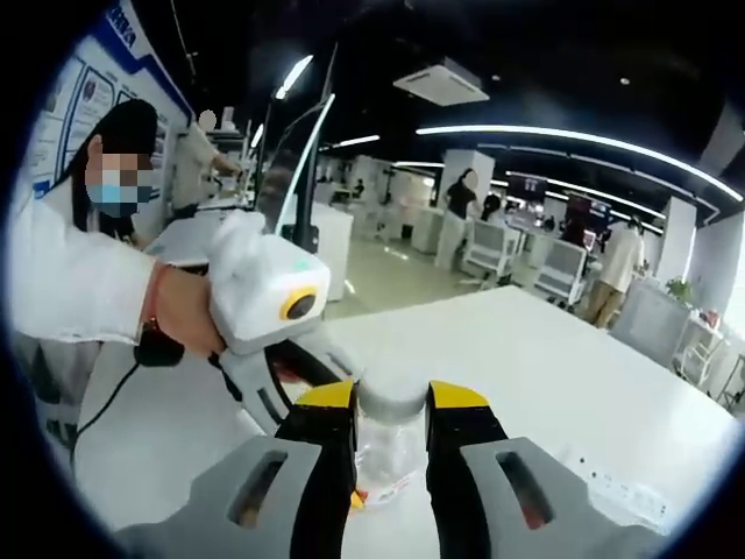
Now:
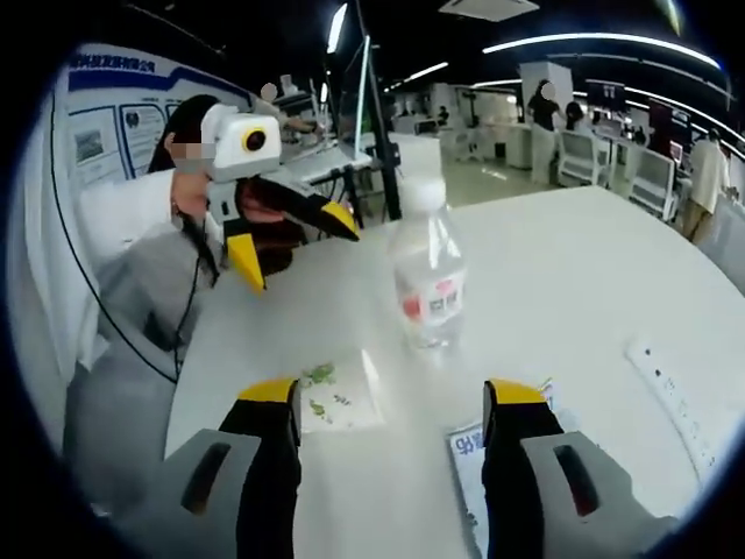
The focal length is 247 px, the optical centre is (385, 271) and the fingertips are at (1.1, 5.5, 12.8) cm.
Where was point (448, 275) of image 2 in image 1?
[406, 475]
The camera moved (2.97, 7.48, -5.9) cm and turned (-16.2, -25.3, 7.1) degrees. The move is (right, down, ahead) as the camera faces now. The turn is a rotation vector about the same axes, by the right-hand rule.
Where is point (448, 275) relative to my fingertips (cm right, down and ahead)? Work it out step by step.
Same point in image 1: (406, 475)
Lens distortion: too large to triangulate
Depth by eye ≈ 17.1 cm
Right of the camera = (x − centre x) × depth ÷ focal length = (448 − 385) × 17.1 ÷ 247 = 4.4 cm
Down from the camera = (y − centre y) × depth ÷ focal length = (275 − 271) × 17.1 ÷ 247 = 0.3 cm
From the fingertips = (right, down, depth) − fingertips = (4.4, 0.3, 17.1) − (1.1, 5.5, 12.8) = (3.3, -5.2, 4.3) cm
If I closed now, would that point be between the fingertips? no
